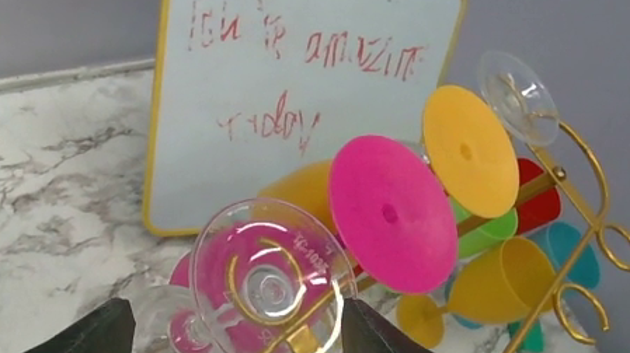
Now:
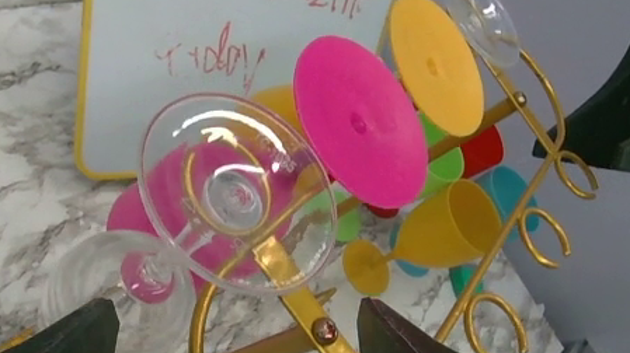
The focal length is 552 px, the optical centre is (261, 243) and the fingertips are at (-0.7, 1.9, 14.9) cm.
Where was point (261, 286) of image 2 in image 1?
out of view
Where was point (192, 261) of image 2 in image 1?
[228, 339]
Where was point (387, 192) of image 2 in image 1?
[415, 279]
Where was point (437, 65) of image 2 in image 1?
[470, 149]
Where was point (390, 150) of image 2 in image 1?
[419, 237]
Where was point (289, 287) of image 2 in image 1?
out of view
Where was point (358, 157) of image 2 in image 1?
[387, 247]
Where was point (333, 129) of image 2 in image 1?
[364, 221]
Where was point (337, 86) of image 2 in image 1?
[369, 180]
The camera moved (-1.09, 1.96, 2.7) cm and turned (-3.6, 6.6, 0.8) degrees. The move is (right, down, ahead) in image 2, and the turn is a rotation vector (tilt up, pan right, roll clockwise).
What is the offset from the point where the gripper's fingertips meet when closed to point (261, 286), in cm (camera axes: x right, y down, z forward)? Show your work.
Match in image 1: out of view, so can't triangulate
Depth by eye ≈ 17.0 cm
Right of the camera = (x - centre x) · depth / focal length = (261 - 261) · 17.0 / 552 = 0.0 cm
Down from the camera = (y - centre y) · depth / focal length = (286 - 243) · 17.0 / 552 = 1.3 cm
Offset = (right, down, depth) - fingertips = (0.0, 1.3, 17.0) - (-0.7, 1.9, 14.9) = (0.7, -0.6, 2.1) cm
Would the fingertips close on that exact spot? no
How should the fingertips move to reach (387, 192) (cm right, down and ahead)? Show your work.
Match in image 1: (415, 279)
Lens distortion: small
Without the rotation = (415, 279) rotated by (3.6, -6.6, -0.8) degrees = (348, 242)
Shift in y = 242 - 192 = 50 px
Pixels from centre = 242 - 243 = -1 px
Depth = (focal length · move down - pixels from centre · move ahead) / shift = (552 · 1.96 - (-1) · 2.7) / 50 = (1081.92 - (-2.7)) / 50 = 1084.62 / 50 = 21.7 cm
Right of the camera = (x - centre x) · depth / focal length = (387 - 261) · 21.7 / 552 = 5.0 cm
Down from the camera = (y - centre y) · depth / focal length = (192 - 243) · 21.7 / 552 = -2.0 cm
Offset = (right, down, depth) - fingertips = (5.0, -2.0, 21.7) - (-0.7, 1.9, 14.9) = (5.7, -3.9, 6.8) cm
Would the fingertips close on that exact spot? no
